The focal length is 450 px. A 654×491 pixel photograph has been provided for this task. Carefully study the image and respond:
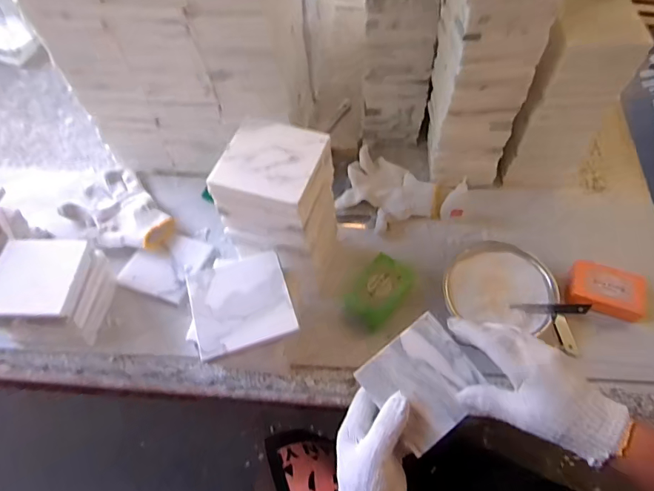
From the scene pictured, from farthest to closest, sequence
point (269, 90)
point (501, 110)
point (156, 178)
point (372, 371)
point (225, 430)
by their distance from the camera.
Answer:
point (225, 430), point (156, 178), point (269, 90), point (501, 110), point (372, 371)

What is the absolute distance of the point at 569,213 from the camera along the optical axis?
73.3 cm

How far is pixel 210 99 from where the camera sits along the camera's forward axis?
0.65 m

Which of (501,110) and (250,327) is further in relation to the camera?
(501,110)

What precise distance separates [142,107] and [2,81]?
483mm

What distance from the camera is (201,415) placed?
135.3cm

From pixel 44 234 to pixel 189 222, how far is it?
21.2cm

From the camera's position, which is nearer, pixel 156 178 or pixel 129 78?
pixel 129 78

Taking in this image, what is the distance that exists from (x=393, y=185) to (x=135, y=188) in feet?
1.40

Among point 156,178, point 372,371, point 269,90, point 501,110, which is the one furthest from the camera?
point 156,178

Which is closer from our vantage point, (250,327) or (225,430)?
(250,327)

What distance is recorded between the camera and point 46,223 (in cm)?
73.9

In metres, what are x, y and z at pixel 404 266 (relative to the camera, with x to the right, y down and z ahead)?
(0.108, 0.029, 0.612)

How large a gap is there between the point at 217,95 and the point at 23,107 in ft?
1.68

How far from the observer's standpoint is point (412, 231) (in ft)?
2.25

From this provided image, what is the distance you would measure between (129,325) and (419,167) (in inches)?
20.55

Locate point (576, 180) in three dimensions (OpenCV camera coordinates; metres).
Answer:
(0.434, -0.113, 0.740)

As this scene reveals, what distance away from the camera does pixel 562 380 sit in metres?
0.38

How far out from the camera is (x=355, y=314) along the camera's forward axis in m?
0.60

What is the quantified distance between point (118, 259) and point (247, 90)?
0.32 meters

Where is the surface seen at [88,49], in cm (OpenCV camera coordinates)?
(-30.4, -25.2, 60.5)

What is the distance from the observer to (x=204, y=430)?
4.390 ft

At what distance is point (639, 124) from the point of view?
187.5cm
